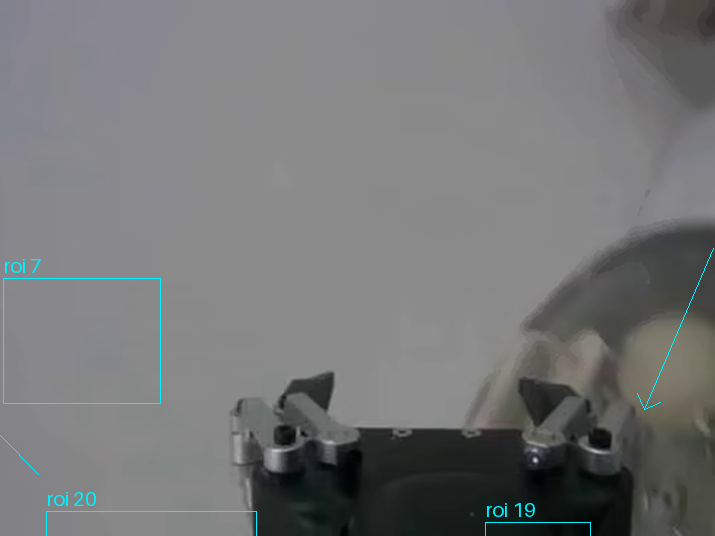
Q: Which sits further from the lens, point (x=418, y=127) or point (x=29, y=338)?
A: Point (x=418, y=127).
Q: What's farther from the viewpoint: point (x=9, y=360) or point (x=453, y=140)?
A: Point (x=453, y=140).
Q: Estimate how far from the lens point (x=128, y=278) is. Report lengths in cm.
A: 53.7 cm.
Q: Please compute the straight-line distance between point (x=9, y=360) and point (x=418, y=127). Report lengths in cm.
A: 52.7 cm.
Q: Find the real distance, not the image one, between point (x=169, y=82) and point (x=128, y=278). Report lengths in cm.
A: 22.8 cm.
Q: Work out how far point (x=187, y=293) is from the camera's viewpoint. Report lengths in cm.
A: 54.7 cm.
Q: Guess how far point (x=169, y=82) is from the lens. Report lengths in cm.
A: 56.8 cm.
